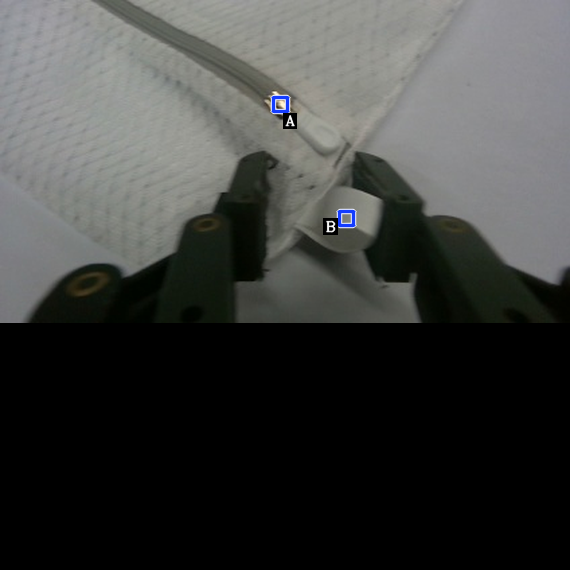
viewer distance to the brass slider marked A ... 3.9 inches
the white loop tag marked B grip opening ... 0.8 inches
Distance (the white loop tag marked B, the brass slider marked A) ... 1.8 inches
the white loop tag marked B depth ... 3.0 inches
